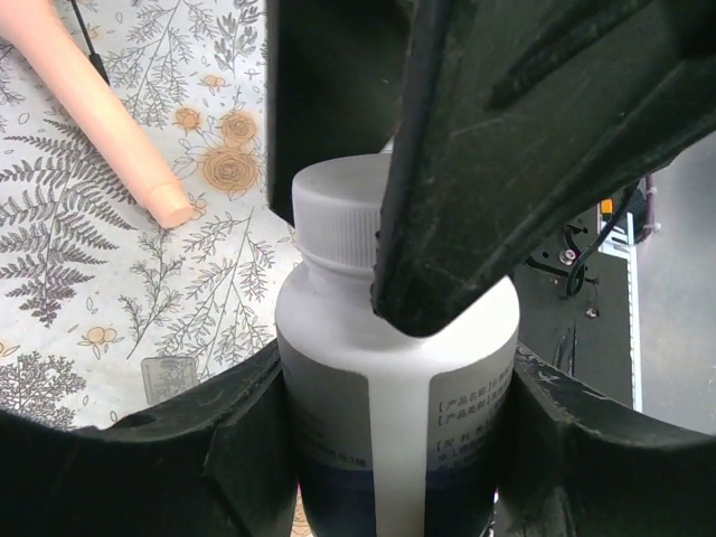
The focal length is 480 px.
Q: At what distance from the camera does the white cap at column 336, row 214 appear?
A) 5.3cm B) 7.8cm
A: B
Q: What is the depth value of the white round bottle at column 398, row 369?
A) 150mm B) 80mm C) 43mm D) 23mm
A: B
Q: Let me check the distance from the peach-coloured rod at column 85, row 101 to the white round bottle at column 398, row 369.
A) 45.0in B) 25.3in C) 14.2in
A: C
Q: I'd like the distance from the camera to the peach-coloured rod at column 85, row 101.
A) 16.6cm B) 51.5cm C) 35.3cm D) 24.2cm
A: C
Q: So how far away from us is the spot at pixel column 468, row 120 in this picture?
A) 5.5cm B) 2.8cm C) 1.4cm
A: A
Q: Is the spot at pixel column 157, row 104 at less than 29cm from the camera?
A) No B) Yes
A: A
